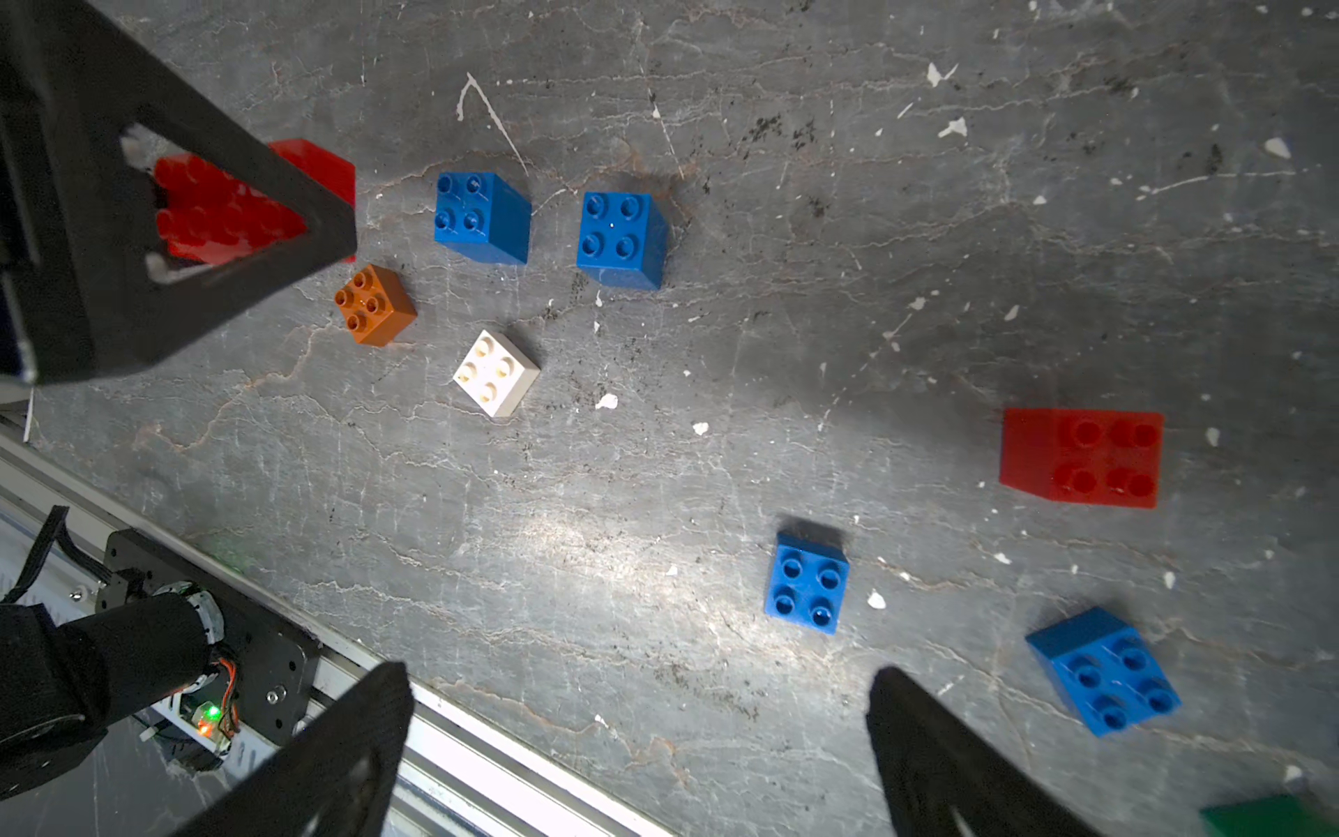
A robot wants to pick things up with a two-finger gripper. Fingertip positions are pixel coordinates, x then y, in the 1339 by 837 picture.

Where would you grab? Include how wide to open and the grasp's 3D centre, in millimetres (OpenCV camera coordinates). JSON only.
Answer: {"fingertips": [[749, 559], [863, 592]], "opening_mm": 53, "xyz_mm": [76, 70, 224]}

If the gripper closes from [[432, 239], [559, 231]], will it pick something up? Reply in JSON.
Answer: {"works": true}

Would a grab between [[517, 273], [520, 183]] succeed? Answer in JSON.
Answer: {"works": true}

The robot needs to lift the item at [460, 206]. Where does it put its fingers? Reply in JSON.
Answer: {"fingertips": [[482, 292], [497, 162]]}

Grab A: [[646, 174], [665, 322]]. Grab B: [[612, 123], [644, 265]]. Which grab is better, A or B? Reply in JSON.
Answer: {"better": "A", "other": "finger_hits_object"}

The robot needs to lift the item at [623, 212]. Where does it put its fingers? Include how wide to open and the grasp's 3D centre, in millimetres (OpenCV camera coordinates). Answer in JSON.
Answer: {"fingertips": [[626, 317], [635, 185]], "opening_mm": 61, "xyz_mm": [-8, -79, 236]}

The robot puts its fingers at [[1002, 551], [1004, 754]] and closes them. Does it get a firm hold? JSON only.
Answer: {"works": false, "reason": "slips"}

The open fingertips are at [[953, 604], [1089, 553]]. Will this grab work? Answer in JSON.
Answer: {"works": false, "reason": "misses"}

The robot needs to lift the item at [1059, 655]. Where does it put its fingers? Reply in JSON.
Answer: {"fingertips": [[1021, 689], [1160, 634]]}

